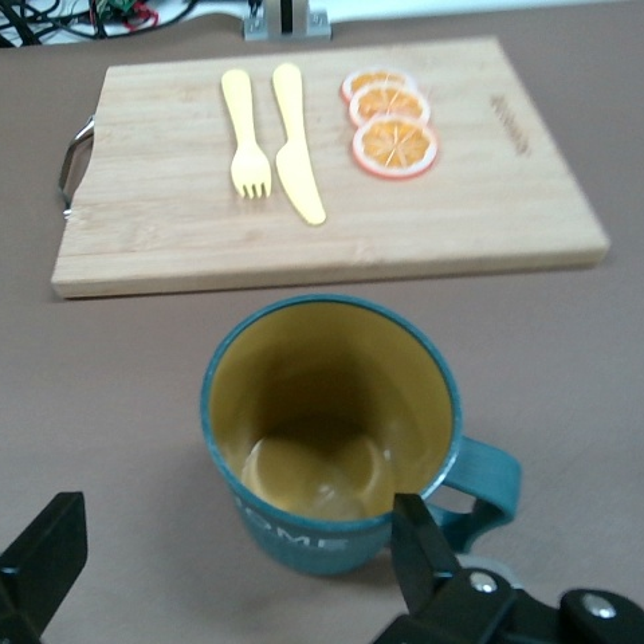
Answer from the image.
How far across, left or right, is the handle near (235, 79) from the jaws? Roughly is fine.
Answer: Left 18 millimeters
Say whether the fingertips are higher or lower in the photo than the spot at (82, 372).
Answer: Lower
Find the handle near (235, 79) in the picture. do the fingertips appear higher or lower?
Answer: Lower
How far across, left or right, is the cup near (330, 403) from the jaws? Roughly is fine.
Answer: Right 38 millimeters
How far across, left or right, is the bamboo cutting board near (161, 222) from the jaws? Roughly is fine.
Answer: Left 59 millimeters
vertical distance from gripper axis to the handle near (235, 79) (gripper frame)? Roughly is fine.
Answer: Up 233 millimeters
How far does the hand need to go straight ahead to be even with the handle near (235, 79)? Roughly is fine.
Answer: 259 millimeters
